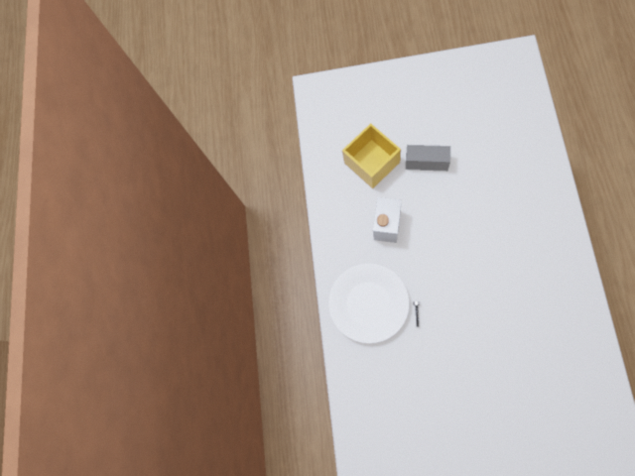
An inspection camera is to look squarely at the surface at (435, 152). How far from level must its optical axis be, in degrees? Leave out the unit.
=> 90
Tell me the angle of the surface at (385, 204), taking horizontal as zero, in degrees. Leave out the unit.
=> 0
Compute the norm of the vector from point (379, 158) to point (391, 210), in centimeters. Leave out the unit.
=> 16.8
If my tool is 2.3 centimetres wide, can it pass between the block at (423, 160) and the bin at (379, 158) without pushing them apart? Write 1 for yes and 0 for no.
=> 0
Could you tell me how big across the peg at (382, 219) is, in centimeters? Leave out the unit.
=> 2.5
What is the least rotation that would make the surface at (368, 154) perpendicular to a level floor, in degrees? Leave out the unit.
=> 90
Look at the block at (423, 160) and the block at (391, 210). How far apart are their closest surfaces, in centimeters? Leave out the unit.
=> 9.8
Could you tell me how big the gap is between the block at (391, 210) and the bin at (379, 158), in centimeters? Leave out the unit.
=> 4.7
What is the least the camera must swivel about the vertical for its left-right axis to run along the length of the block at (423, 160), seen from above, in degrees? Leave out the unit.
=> 5
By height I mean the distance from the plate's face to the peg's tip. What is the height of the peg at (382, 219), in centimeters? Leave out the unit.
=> 1.3
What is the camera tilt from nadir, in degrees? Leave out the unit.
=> 17
